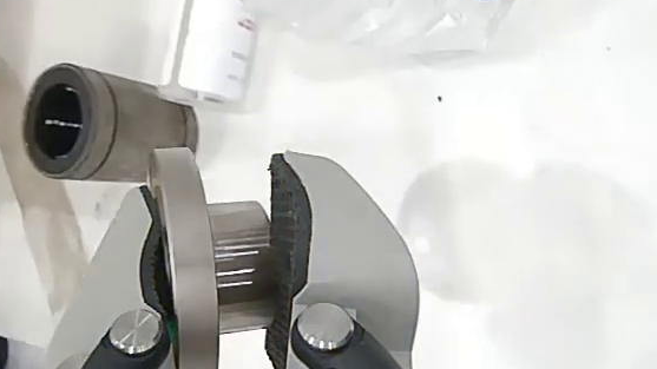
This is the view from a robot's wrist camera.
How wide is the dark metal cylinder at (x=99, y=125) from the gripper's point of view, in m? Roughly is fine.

0.05 metres

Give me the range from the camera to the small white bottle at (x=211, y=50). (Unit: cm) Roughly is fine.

25 centimetres

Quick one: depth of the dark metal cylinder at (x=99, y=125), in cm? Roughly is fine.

24 centimetres

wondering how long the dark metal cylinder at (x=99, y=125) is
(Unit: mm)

80 millimetres

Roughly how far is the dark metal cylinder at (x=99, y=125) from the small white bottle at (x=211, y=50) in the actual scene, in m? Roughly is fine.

0.06 metres

